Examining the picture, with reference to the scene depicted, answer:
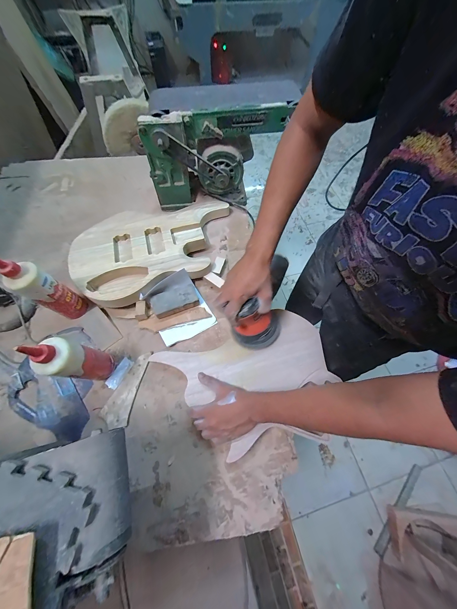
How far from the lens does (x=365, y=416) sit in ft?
0.871

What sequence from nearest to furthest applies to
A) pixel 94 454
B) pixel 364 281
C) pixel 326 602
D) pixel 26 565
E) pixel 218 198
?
pixel 26 565, pixel 94 454, pixel 364 281, pixel 218 198, pixel 326 602

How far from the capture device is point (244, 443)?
0.429 m

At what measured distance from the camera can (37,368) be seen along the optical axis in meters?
0.351

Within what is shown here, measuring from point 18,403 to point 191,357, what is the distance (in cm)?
40.8

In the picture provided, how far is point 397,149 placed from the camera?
0.735 ft

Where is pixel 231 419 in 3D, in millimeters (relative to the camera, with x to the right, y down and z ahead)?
(6, 224, 412)

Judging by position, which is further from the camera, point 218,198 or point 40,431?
point 218,198

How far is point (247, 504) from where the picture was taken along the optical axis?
423mm

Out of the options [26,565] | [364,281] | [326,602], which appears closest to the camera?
[26,565]

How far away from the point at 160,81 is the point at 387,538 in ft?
11.710

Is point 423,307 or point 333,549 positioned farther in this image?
point 333,549

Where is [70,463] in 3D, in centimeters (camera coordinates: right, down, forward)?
(-17.7, 17.9, 23.9)

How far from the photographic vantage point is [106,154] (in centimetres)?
91.2

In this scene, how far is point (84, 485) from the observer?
0.758ft

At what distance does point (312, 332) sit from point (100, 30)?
179.9 centimetres

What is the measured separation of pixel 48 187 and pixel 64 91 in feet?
4.902

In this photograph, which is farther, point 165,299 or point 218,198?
point 218,198

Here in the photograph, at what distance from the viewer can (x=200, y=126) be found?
1.777 feet

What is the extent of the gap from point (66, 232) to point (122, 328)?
0.405 meters

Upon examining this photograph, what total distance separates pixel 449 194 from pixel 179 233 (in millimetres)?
594

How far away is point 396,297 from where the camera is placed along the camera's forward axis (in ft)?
0.951

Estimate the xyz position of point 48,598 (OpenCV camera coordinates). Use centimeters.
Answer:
(-16.1, 26.3, 19.0)
